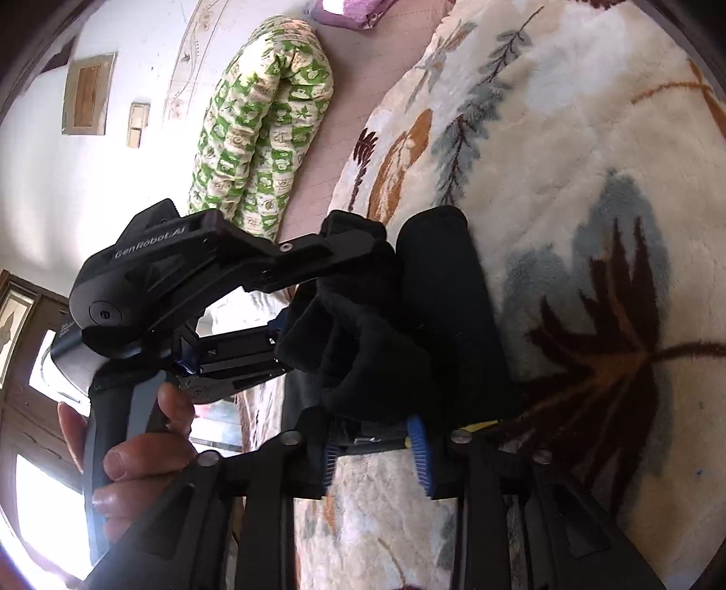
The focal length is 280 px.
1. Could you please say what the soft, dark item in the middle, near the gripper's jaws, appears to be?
It appears to be a bunched or folded piece of black fabric.
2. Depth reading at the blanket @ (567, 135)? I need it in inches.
3.3 inches
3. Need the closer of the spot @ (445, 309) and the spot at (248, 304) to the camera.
The spot @ (445, 309)
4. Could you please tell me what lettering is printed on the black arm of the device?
GenRobot.AI
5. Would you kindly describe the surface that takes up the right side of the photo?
It is a cream-coloured blanket with a brown, orange and grey leaf design.
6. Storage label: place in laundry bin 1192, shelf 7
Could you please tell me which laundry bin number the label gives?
Bin 1192
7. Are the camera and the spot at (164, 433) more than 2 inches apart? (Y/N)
Y
